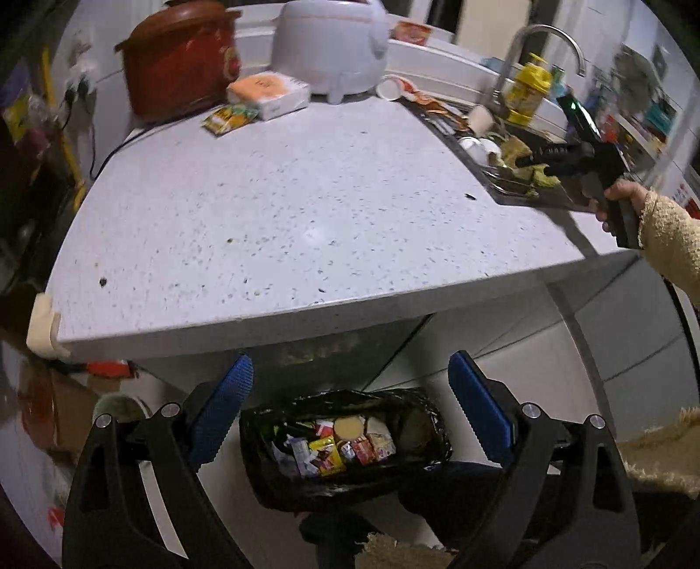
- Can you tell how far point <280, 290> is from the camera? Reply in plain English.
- Point <280, 290> appears at a camera distance of 0.174 meters.
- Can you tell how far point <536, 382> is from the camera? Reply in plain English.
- Point <536, 382> appears at a camera distance of 0.965 meters.
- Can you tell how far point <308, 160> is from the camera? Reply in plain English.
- Point <308, 160> appears at a camera distance of 0.264 meters.
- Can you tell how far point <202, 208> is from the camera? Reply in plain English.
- Point <202, 208> appears at a camera distance of 0.206 meters.
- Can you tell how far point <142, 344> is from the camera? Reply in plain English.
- Point <142, 344> appears at a camera distance of 0.149 meters.
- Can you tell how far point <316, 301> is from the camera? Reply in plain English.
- Point <316, 301> appears at a camera distance of 0.174 meters.
